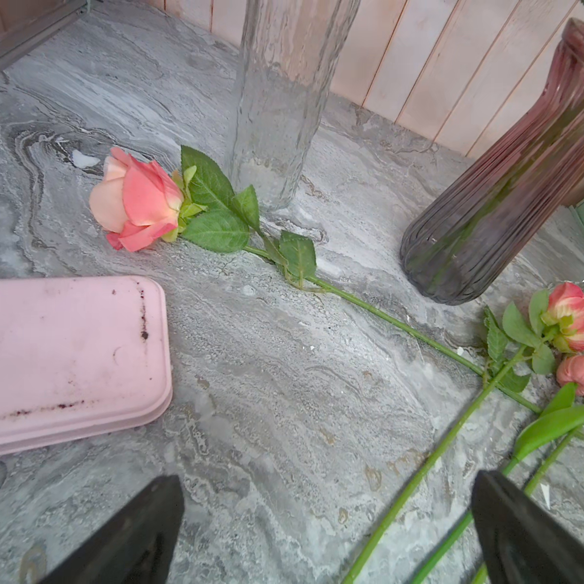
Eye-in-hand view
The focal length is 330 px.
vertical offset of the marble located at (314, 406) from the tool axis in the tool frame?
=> Shift 9 centimetres down.
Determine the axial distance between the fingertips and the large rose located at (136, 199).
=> About 17 centimetres.
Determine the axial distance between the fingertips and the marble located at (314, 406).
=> About 12 centimetres.
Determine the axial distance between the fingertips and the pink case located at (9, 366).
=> About 8 centimetres.
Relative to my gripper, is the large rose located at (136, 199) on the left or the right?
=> Easy: left.
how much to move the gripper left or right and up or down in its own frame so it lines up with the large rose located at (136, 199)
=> It's 13 centimetres left and 4 centimetres up.
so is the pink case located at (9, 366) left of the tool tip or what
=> Yep
